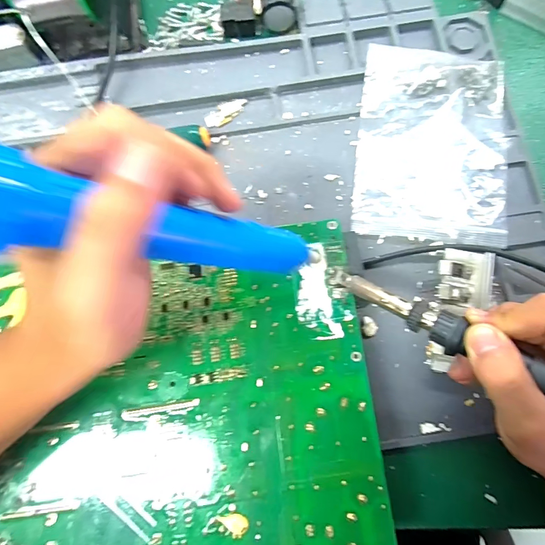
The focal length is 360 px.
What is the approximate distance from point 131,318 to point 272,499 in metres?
0.154

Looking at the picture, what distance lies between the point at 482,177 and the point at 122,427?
0.320 meters

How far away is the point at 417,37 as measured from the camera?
1.002 feet

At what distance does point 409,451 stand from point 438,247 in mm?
149

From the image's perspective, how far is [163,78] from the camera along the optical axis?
325 millimetres

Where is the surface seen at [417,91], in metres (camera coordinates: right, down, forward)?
(0.126, -0.157, 0.294)

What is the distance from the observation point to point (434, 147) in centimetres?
28.9

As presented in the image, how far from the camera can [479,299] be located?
24.8 centimetres

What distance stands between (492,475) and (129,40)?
1.517 ft

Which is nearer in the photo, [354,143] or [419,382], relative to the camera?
[419,382]

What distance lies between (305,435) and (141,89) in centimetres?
31.0

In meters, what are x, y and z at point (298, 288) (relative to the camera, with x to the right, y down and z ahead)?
(0.019, 0.010, 0.250)

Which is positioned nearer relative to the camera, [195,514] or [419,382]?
[195,514]

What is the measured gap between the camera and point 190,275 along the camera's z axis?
0.257 metres

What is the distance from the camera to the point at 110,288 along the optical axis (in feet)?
0.419

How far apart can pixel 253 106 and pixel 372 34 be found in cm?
12.8

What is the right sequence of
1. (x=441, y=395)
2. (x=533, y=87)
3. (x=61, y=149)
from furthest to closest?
(x=533, y=87)
(x=441, y=395)
(x=61, y=149)

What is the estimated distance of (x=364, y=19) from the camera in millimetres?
312

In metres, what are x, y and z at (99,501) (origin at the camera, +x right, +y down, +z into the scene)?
(-0.104, 0.138, 0.238)

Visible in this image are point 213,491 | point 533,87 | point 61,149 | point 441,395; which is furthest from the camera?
point 533,87

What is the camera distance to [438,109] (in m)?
0.293

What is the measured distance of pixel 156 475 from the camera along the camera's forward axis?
0.775 ft

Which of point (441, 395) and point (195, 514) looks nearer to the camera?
point (195, 514)
